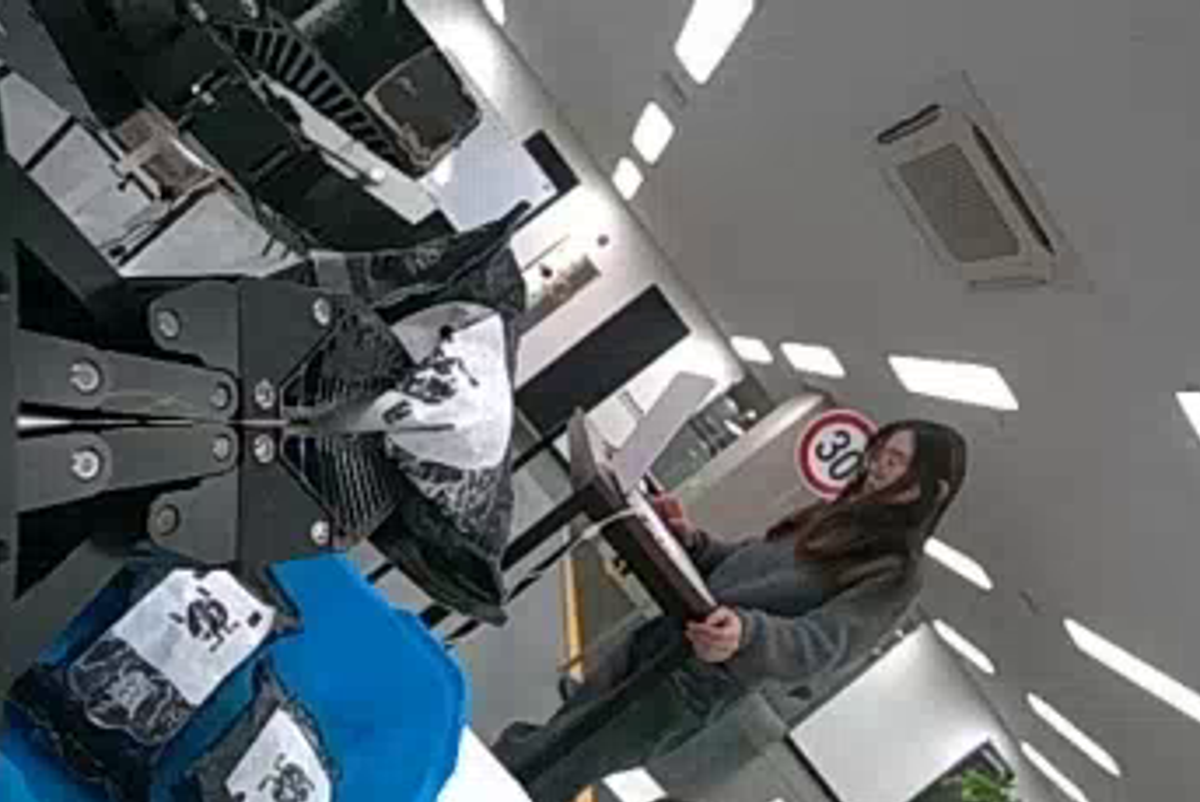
<question>Need depth of the white label at (194, 628) from the camera.
[A] 36.4 cm
[B] 20.0 cm</question>
<answer>A</answer>
<question>How wide is the white label at (194, 628), so I know how far to open the claw?
[A] 5.3 cm
[B] 2.7 cm</question>
<answer>A</answer>
